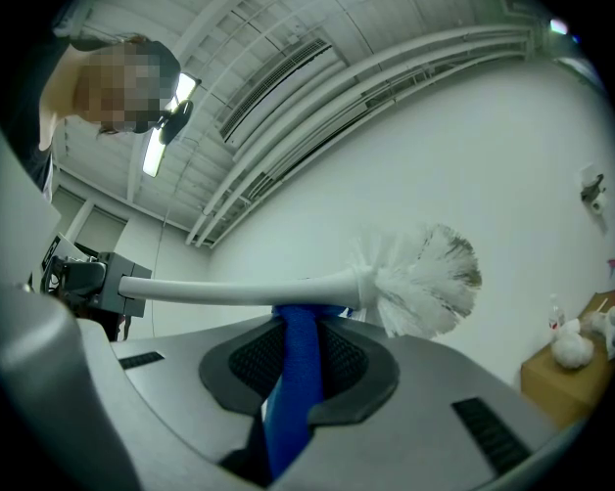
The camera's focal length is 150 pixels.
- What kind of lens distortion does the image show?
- Strong fisheye distortion with dark corners
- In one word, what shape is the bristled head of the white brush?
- Round
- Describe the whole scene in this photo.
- A fisheye view looks up from a grey device in a white room with exposed pipes and ceiling lights. A white brush with a round bristled head lies across the view in front of a blue part, with a dark grey gripper at its left end. A person with a blurred-out face leans in at the upper left, and a cardboard-coloured box with white items on it is at the lower right.
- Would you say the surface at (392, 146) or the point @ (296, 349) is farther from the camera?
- the surface at (392, 146)
